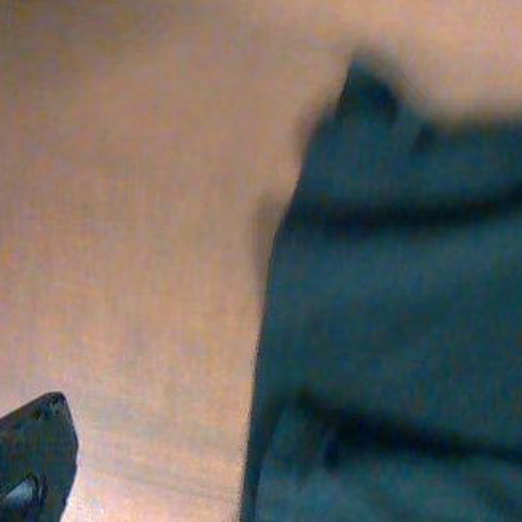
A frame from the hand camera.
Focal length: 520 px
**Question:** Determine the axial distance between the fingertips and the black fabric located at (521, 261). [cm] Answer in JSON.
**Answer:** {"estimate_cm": 17.7}

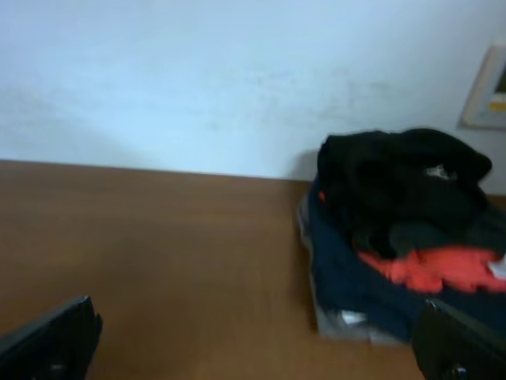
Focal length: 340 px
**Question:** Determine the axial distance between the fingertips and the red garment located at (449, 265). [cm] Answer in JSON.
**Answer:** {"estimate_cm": 23.4}

